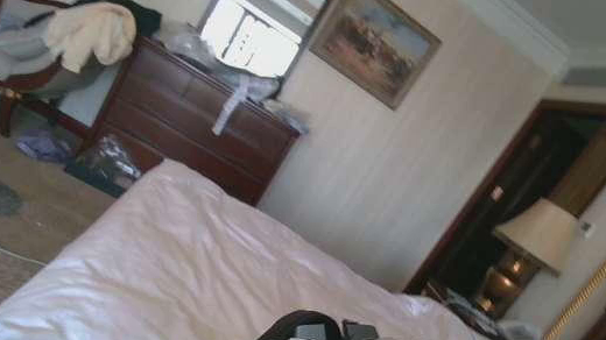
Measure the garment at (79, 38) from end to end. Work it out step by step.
Actual size ≈ 47.8 cm
Endpoints: (48, 46), (135, 25)
Size in pixels = √((135 - 48)² + (46 - 25)²) = 89 px
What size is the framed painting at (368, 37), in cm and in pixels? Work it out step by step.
Actual size ≈ 80.7 cm
Endpoints: (331, 11), (418, 72)
Size in pixels = √((418 - 331)² + (72 - 11)²) = 106 px
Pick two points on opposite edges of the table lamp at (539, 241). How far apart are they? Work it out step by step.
Actual size ≈ 61.4 cm
Endpoints: (482, 283), (574, 216)
Size in pixels = √((574 - 482)² + (283 - 216)²) = 114 px
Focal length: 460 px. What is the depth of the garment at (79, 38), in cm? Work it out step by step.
Depth = focal length · actual size / size in pixels = 460 · 47.8 / 89 = 247.1 cm
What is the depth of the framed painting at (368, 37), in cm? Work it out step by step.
Depth = focal length · actual size / size in pixels = 460 · 80.7 / 106 = 350.2 cm
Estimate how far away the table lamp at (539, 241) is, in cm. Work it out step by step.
Depth = focal length · actual size / size in pixels = 460 · 61.4 / 114 = 247.8 cm
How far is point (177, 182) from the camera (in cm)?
143.7
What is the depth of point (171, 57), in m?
2.829
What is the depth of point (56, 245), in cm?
194.0
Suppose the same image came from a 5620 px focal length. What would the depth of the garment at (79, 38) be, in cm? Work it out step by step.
Depth = focal length · actual size / size in pixels = 5620 · 47.8 / 89 = 3018.4 cm
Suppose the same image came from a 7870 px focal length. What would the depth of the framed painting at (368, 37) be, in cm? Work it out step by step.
Depth = focal length · actual size / size in pixels = 7870 · 80.7 / 106 = 5991.6 cm
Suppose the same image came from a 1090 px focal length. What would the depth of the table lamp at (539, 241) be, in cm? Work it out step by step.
Depth = focal length · actual size / size in pixels = 1090 · 61.4 / 114 = 587.1 cm
